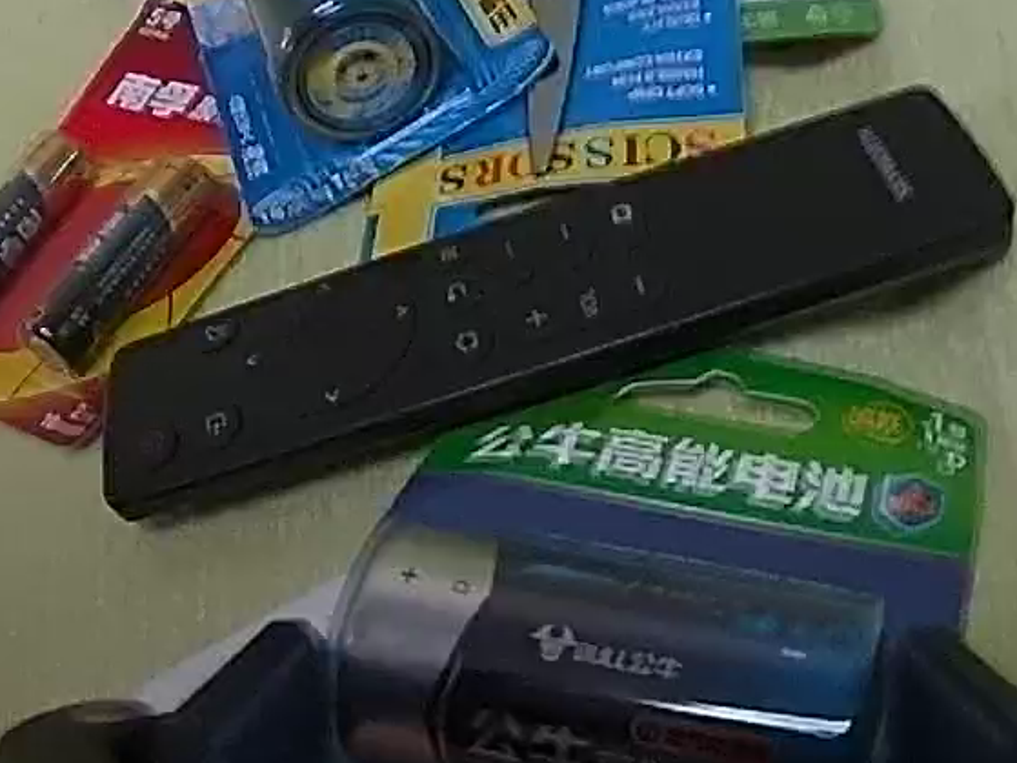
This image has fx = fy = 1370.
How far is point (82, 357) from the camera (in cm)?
23.4
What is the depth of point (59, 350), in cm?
23.1
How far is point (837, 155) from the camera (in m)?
0.210
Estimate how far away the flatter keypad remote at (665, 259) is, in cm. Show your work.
True span ≈ 14.5 cm
Edge pixels: (106, 436), (984, 159)
Apparent span = √((984 - 106)² + (436 - 159)²) = 921 px
Distance = focal length × true span / apparent span = 1370 × 14.5 / 921 = 21.6 cm
